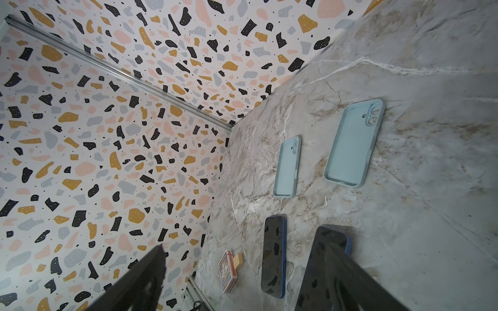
(1) In the left-right direction, how far is the blue phone located at (x=275, y=223) from the fingers in cm?
Solution: right: 7.0 centimeters
(2) From the tips of the fingers, how far is it to the phone case located at (x=346, y=166) in cm?
Solution: 28.9 centimeters
(3) How far forward must the end effector still travel before its fingertips draw even with the blue phone located at (x=275, y=223) in cm?
Solution: 23.9 centimeters
